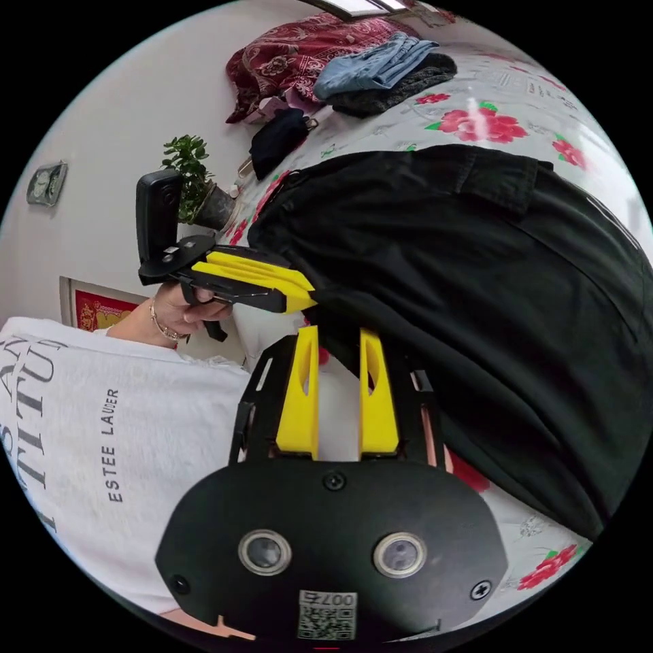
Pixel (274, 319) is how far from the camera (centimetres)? It's roughly 33.7 cm from the lens.
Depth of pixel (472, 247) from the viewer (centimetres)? About 14.0 cm from the camera.
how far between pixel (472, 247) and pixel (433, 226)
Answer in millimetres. Best guess: 48 mm.
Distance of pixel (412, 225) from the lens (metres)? About 0.182 m from the camera.
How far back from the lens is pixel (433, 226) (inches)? The camera is 6.5 in from pixel (433, 226).
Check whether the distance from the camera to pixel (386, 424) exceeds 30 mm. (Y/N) Y
